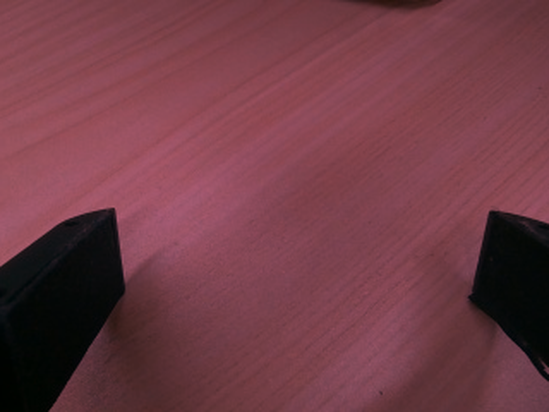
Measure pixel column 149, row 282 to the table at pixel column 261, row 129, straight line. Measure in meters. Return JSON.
{"result_m": 0.058}
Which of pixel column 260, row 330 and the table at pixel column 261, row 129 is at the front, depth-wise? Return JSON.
{"result": "pixel column 260, row 330"}
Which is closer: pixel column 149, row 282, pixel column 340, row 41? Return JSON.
{"result": "pixel column 149, row 282"}
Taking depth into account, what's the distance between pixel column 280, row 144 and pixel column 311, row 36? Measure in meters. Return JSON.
{"result_m": 0.051}
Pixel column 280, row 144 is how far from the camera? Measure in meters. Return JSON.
{"result_m": 0.118}
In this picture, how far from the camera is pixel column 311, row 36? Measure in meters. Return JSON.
{"result_m": 0.140}
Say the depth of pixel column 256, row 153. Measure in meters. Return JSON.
{"result_m": 0.117}
